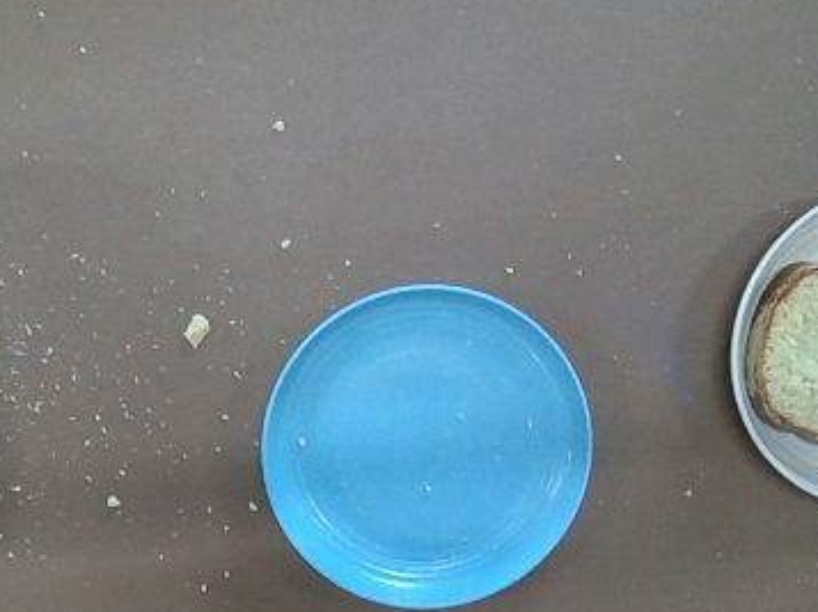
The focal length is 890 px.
[request] For my lab report, what is the width of the blue plate?
a) 35.4 cm
b) 19.7 cm
[reply] b)
[request] Depth reading at the blue plate?
a) 118.3 cm
b) 54.7 cm
[reply] b)
